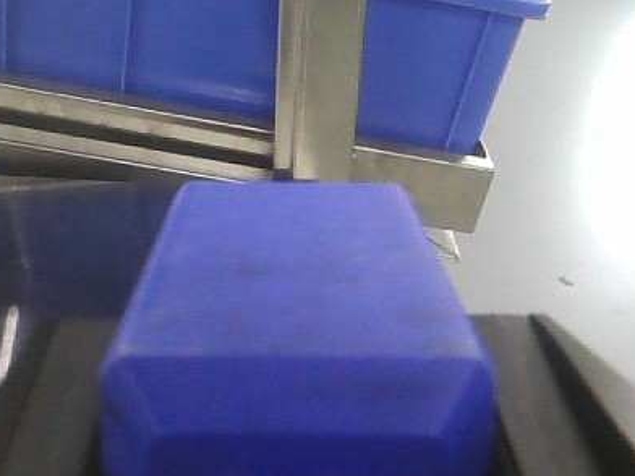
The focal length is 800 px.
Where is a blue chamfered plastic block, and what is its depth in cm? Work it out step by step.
Position in the image: (298, 374)
Edges: (102, 375), (493, 375)
Span in pixels = 493 - 102 = 391 px
Real span ≈ 3.9 cm
Distance = focal length * real span / span in pixels = 800 * 3.9 / 391 = 8.0 cm
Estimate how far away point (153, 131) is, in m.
0.68
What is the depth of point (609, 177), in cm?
212.4
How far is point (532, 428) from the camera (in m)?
0.09
